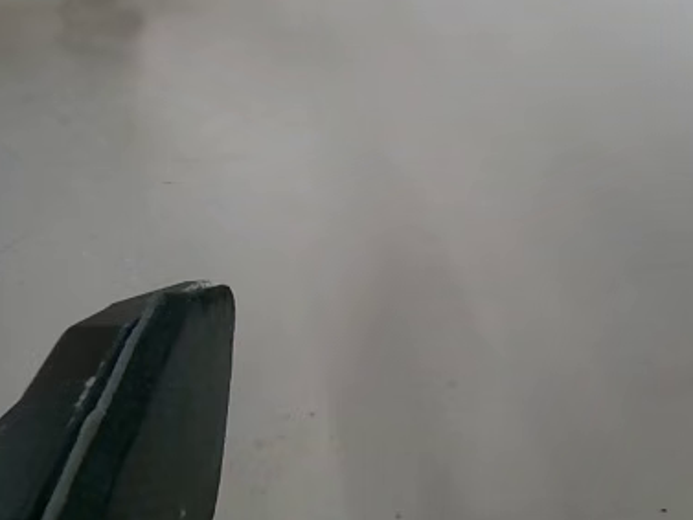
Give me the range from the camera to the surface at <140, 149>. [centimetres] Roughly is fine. Around 23 cm
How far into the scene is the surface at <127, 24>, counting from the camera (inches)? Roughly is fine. Around 12 in
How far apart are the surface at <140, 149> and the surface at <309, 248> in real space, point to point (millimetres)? Around 79 mm
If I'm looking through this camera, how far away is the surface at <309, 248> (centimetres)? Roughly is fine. Around 18 cm
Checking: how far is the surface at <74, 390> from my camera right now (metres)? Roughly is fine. Around 0.07 m
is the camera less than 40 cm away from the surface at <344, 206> Yes
